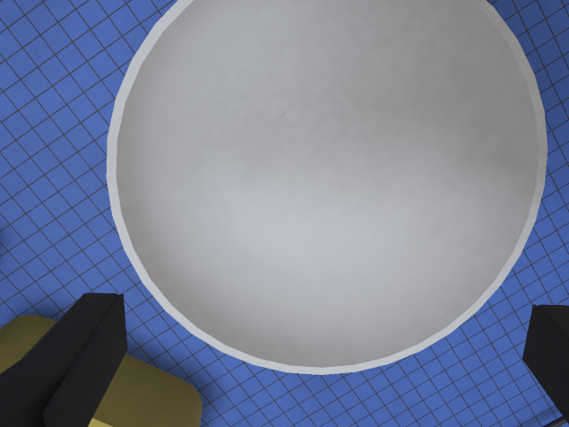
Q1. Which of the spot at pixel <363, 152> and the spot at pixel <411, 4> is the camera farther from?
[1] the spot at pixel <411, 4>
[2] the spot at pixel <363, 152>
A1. 2

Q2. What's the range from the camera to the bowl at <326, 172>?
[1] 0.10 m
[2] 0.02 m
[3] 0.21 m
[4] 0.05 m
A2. 3

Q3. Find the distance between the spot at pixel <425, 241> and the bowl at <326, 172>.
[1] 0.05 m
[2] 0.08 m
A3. 1

